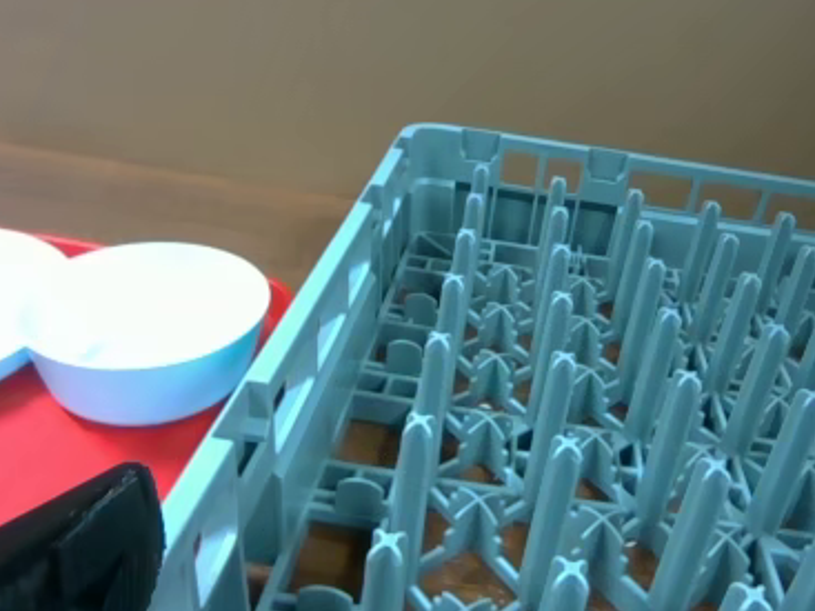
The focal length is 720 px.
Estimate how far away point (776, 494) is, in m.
0.316
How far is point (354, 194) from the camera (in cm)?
64.2
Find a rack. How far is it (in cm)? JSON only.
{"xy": [736, 418], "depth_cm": 37.3}
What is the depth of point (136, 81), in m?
0.615
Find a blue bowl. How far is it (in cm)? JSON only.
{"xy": [147, 332], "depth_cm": 36.8}
